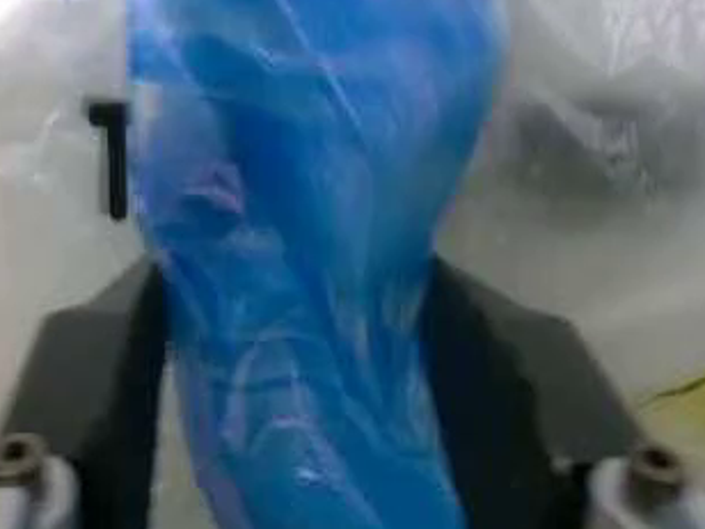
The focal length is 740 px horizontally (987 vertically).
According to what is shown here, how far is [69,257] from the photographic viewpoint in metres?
0.236

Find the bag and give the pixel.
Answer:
[305,99]

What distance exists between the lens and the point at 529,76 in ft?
0.954

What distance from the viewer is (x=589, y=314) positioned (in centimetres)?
31.7

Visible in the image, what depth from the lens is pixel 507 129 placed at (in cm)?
29.3

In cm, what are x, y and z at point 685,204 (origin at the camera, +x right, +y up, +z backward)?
(12.8, 1.7, -31.4)

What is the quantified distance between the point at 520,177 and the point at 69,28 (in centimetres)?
17.1

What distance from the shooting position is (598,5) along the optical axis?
0.293 m

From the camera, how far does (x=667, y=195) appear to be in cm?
31.2

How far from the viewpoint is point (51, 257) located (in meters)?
0.234

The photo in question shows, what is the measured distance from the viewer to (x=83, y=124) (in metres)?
0.230

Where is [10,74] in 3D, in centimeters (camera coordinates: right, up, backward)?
(-10.6, 4.5, -21.9)
